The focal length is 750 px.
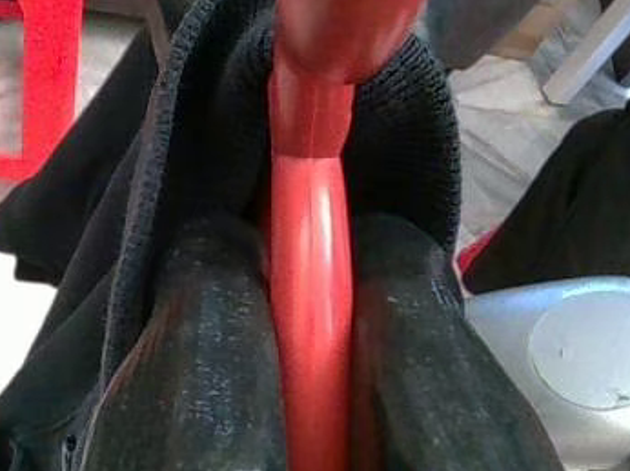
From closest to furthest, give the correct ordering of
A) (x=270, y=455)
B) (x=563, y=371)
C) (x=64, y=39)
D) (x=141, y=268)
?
(x=270, y=455) → (x=141, y=268) → (x=563, y=371) → (x=64, y=39)

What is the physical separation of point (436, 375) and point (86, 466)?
1.18 inches

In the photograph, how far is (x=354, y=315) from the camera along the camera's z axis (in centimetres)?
7.3

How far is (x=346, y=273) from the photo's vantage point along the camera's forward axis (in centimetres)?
7.3

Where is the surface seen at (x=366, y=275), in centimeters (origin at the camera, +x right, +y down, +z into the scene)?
(0.5, 0.4, 7.7)

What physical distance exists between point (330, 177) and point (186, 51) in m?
0.024

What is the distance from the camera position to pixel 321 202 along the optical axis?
0.236 feet

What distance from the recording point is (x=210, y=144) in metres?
0.090

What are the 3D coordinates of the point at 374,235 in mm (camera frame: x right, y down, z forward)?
(7, 0, 86)

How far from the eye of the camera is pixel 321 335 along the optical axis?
6.9 cm

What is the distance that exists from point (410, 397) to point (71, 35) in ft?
2.596

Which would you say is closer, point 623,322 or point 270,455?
point 270,455

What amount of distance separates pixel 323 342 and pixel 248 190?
29 millimetres

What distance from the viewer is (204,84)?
8.7cm

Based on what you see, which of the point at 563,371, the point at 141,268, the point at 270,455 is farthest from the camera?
the point at 563,371

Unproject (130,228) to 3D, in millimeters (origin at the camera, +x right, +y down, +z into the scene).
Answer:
(-21, -1, 82)

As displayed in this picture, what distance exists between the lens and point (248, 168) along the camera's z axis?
91 millimetres

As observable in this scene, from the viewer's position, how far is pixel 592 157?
0.883 m

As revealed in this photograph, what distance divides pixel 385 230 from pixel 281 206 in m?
0.019

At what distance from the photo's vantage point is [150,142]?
82mm

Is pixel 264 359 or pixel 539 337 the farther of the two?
pixel 539 337

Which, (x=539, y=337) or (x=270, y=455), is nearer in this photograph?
(x=270, y=455)
